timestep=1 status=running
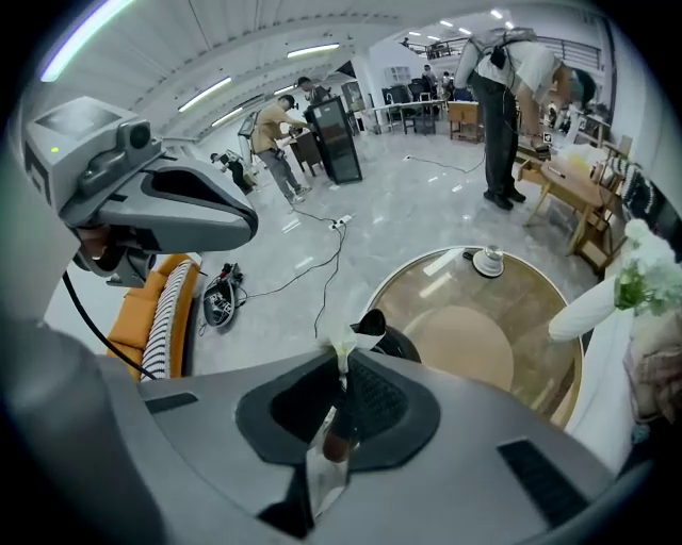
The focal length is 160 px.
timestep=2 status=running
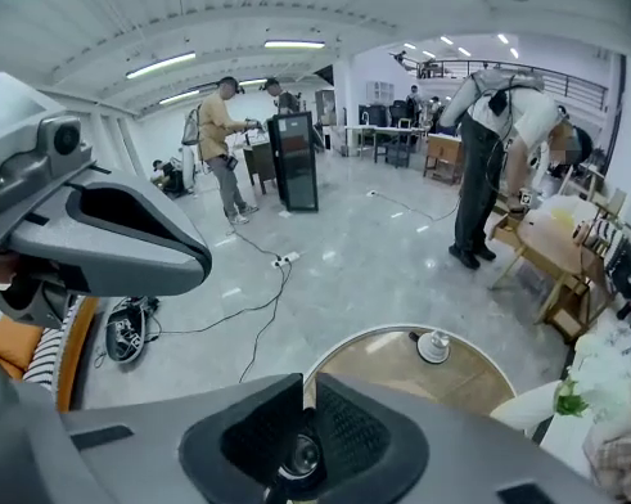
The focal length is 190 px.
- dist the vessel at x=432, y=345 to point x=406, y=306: 75 cm
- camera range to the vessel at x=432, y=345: 41 cm
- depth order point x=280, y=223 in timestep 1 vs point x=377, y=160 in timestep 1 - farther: Point x=377, y=160 in timestep 1
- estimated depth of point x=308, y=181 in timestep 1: 258 cm
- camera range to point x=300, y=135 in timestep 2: 184 cm
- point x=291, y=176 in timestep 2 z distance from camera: 213 cm
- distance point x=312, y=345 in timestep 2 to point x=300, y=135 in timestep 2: 190 cm
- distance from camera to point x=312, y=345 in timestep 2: 96 cm
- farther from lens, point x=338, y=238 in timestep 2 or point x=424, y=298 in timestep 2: Point x=338, y=238 in timestep 2
